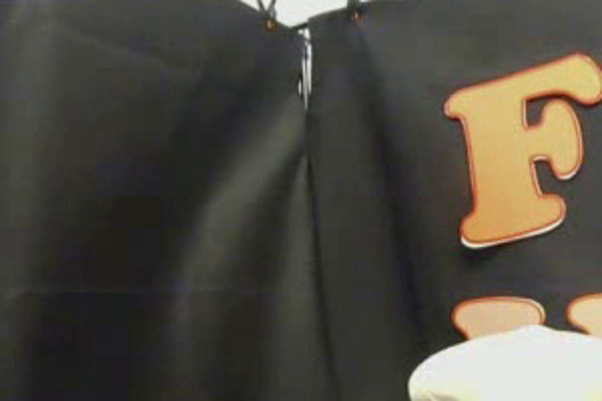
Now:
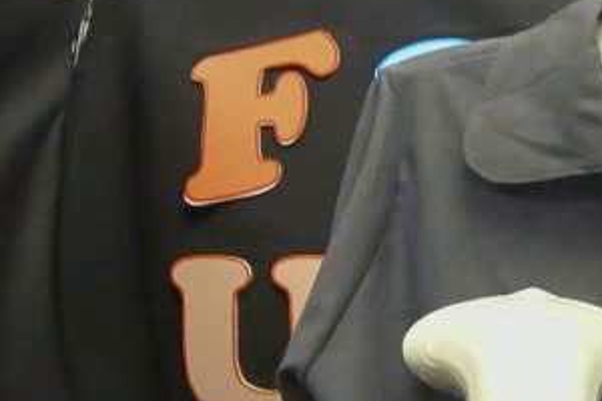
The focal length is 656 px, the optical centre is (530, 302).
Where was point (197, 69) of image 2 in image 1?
[450, 104]
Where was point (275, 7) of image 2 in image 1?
[518, 32]
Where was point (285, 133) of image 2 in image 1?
[562, 166]
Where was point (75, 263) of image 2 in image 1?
[344, 311]
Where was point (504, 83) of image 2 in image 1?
out of view
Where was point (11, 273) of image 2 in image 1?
[276, 328]
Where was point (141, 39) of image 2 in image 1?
[375, 75]
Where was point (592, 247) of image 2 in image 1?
out of view
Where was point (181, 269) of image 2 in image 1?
[465, 314]
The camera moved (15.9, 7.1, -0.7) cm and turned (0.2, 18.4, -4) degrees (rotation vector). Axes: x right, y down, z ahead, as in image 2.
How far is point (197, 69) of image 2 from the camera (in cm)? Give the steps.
In image 1: (450, 104)
Lens distortion: too large to triangulate
Estimated depth ~ 108.4 cm
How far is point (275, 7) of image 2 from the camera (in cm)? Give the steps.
In image 1: (518, 32)
Lens distortion: too large to triangulate
Estimated depth ~ 109.6 cm
